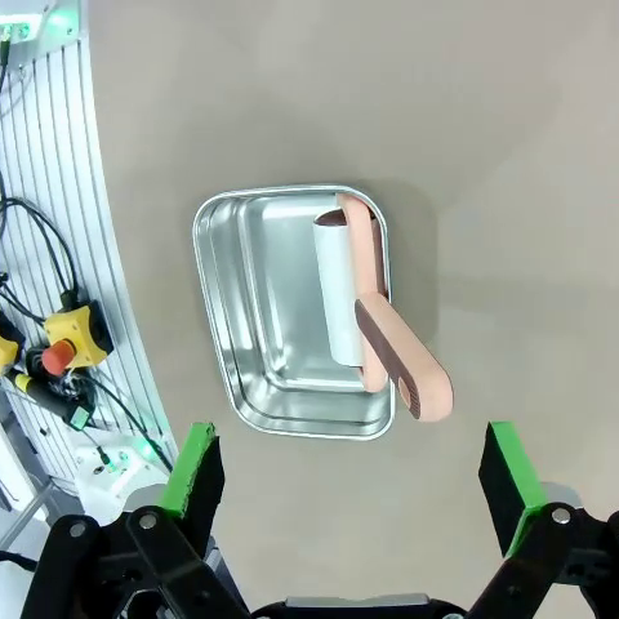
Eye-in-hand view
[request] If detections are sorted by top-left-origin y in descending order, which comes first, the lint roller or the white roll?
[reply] the lint roller
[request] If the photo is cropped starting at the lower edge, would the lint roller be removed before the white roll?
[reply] yes
